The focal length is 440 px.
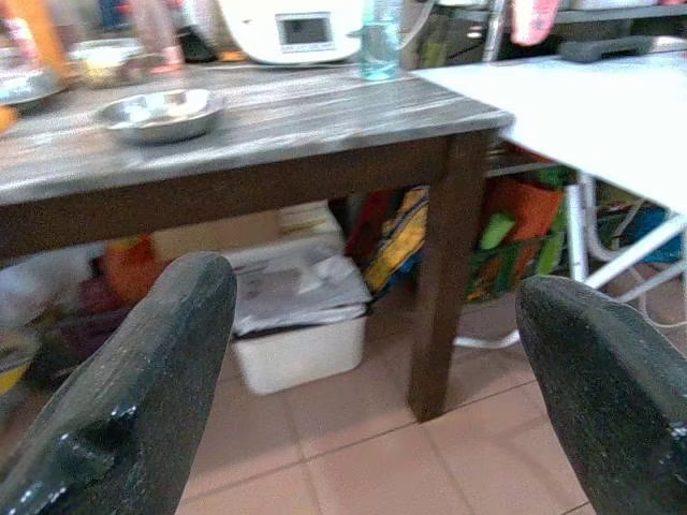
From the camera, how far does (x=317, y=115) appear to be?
0.589 m

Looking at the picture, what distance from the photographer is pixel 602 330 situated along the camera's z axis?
0.240ft

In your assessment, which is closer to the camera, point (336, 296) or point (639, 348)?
point (639, 348)

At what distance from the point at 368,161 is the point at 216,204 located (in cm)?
18.9

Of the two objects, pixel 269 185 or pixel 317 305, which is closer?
pixel 269 185

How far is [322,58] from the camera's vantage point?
813 millimetres

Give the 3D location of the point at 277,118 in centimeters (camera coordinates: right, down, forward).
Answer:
(-9.1, -18.8, 58.0)

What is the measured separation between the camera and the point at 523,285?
99 mm

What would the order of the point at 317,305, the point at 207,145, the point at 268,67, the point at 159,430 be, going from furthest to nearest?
the point at 317,305, the point at 268,67, the point at 207,145, the point at 159,430

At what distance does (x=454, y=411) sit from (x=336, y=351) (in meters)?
0.313

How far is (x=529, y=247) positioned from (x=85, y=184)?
1060 mm

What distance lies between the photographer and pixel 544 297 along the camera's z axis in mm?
89

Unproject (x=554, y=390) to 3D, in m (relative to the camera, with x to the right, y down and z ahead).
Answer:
(0.042, 0.026, 0.085)

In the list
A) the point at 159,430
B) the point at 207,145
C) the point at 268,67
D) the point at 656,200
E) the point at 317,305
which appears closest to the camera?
the point at 159,430

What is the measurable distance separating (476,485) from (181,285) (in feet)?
3.173

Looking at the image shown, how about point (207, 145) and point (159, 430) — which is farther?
point (207, 145)

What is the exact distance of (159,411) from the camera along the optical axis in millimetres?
63

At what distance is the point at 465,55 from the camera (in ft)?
3.179

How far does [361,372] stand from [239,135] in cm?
76.4

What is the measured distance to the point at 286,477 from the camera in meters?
0.903

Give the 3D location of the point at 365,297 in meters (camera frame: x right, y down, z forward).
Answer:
(0.045, 0.088, 0.970)

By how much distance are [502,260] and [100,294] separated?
1.051 meters

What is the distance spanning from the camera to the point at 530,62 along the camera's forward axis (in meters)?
0.863
